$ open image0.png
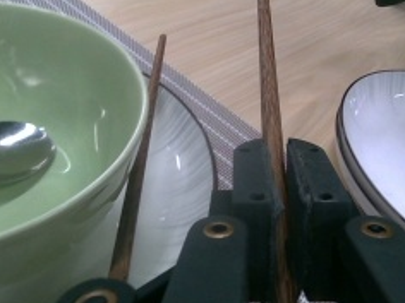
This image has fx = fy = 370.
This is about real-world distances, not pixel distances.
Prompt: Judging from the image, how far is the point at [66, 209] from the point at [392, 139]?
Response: 9.1 inches.

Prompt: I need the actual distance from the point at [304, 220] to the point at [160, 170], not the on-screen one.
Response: 5.3 inches.

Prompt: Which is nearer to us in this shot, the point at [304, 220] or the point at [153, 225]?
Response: The point at [304, 220].

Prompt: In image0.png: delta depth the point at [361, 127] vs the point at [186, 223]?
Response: 2.9 inches.

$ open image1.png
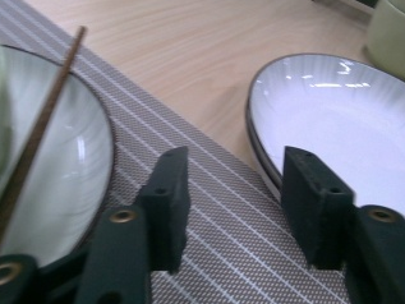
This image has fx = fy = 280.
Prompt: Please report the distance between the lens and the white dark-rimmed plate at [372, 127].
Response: 9.0 inches.

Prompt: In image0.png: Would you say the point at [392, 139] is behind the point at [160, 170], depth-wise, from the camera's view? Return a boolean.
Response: True

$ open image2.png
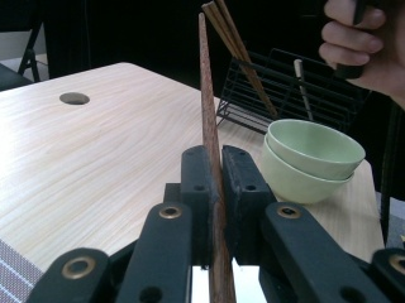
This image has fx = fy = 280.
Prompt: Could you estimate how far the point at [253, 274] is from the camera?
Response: 10.3 inches.

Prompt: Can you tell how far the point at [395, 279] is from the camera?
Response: 2.1 inches.

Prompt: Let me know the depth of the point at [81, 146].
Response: 14.4 inches.

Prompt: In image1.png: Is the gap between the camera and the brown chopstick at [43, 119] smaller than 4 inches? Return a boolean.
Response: False

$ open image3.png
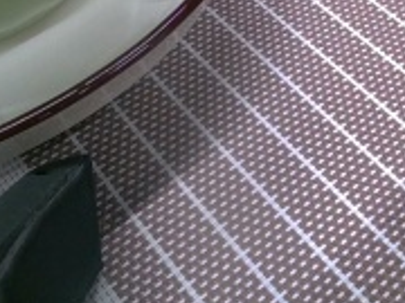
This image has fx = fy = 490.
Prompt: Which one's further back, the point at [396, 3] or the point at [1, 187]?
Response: The point at [396, 3].

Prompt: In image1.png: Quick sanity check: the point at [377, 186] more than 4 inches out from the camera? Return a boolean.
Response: True

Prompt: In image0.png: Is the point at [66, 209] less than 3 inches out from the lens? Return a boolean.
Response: False

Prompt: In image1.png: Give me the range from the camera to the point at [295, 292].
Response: 5.6 inches.

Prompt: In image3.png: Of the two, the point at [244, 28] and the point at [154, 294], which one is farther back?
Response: The point at [244, 28].

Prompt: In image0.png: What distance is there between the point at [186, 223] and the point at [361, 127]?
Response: 5.7 inches.

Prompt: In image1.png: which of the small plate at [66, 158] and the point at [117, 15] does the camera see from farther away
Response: The point at [117, 15].

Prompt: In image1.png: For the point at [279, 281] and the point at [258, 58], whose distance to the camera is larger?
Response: The point at [258, 58].

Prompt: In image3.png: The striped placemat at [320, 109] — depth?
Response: 4.7 inches.

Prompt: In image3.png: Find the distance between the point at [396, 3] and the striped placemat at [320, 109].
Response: 1.8 inches.

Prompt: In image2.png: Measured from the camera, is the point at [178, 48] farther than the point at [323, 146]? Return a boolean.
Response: True

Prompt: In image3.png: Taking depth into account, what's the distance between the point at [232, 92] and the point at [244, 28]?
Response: 0.9 inches.

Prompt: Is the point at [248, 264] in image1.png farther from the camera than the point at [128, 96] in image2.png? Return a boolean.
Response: False

